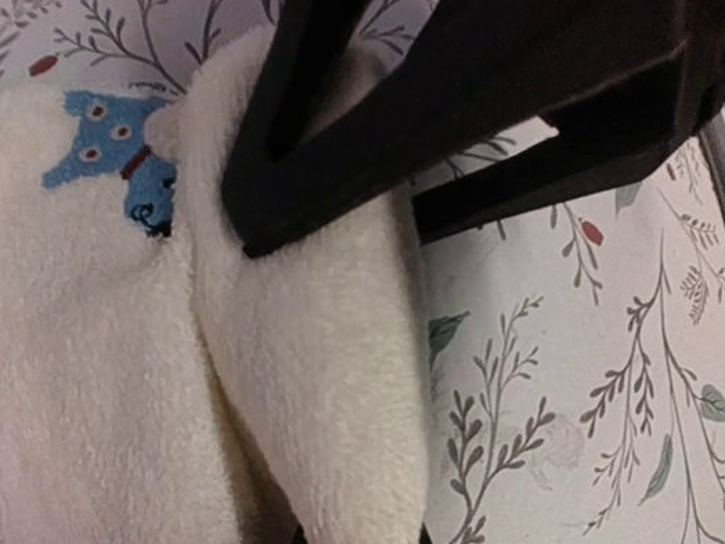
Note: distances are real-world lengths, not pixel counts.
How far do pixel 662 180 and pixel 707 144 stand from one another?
0.063 m

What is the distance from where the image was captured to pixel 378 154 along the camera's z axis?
0.219 ft

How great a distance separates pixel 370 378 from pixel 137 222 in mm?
61

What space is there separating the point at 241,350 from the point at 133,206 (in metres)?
0.044

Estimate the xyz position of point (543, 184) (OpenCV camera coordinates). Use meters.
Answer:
(0.035, -0.017, 0.085)

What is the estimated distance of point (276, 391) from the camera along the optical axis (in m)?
0.075

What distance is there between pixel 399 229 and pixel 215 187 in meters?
0.039

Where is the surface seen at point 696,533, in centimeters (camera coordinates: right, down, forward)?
(13.6, 10.5, 13.7)

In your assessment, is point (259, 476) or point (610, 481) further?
point (610, 481)

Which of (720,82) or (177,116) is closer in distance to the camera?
(720,82)

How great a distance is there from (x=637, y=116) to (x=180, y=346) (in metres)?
0.098

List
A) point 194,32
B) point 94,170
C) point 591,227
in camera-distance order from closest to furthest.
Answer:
point 94,170 → point 194,32 → point 591,227

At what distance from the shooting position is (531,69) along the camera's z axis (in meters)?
0.051

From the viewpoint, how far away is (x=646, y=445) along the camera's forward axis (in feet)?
0.451

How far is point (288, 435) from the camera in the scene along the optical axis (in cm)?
7.2

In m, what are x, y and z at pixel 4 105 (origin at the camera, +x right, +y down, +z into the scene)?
(-0.095, -0.045, 0.096)

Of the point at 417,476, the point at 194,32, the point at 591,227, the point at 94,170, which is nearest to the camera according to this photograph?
the point at 417,476

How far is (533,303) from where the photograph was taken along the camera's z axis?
136 millimetres

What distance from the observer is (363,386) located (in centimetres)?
7.3

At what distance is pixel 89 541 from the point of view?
0.241 ft

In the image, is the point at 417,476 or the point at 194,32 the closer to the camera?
the point at 417,476

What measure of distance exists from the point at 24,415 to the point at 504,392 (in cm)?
12.0

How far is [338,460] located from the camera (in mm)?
68
